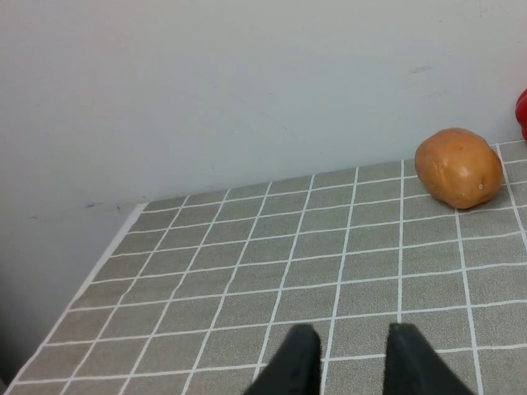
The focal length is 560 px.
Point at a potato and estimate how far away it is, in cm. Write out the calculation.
Location: (458, 166)
Opposite edges: (435, 133), (483, 203)
Span in the image = sqrt((483 - 435)**2 + (203 - 133)**2) = 85 px
Real span ~ 7.6 cm
Depth = focal length * real span / span in the image = 560 * 7.6 / 85 = 50.1 cm
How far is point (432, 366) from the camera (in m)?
0.095
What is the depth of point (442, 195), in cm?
47.6
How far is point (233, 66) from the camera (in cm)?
53.7
